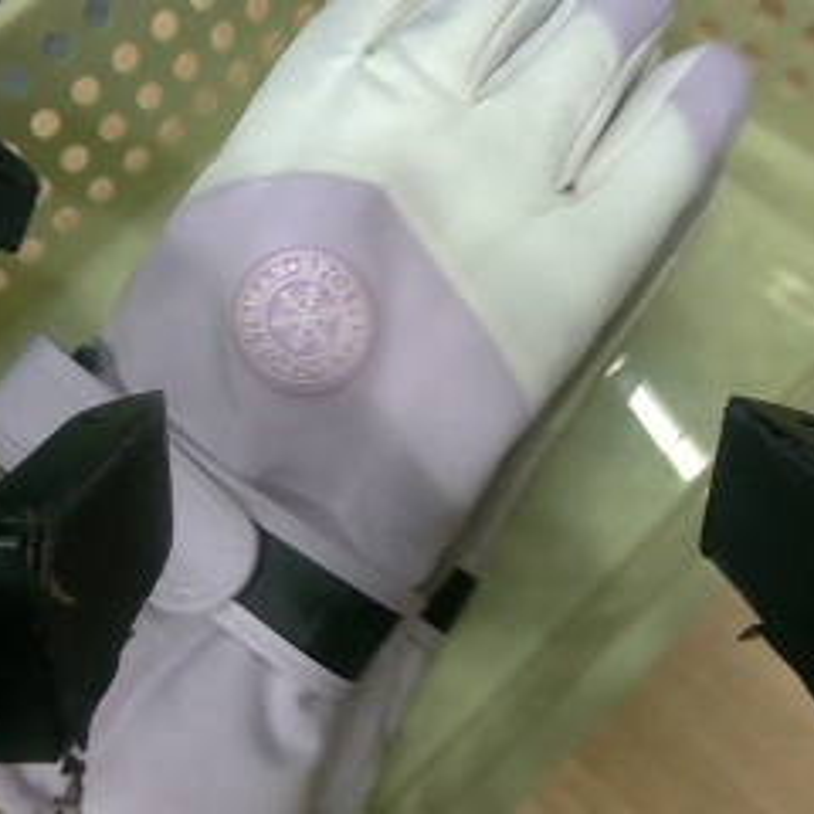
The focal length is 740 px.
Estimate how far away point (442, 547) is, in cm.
15.2
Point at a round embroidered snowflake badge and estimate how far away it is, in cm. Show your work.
Position in the image: (303, 303)
Opposite edges: (303, 252), (303, 391)
Span in the image = 391 - 252 = 139 px
Real span ≈ 2.9 cm
Distance = focal length · real span / span in the image = 740 · 2.9 / 139 = 15.4 cm
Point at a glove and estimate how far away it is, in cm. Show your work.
Position in the image: (429, 215)
Opposite edges: (144, 267), (491, 472)
Span in the image = √((491 - 144)² + (472 - 267)²) = 403 px
Real span ≈ 9.1 cm
Distance = focal length · real span / span in the image = 740 · 9.1 / 403 = 16.7 cm
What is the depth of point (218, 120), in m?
0.251
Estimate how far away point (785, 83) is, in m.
0.211
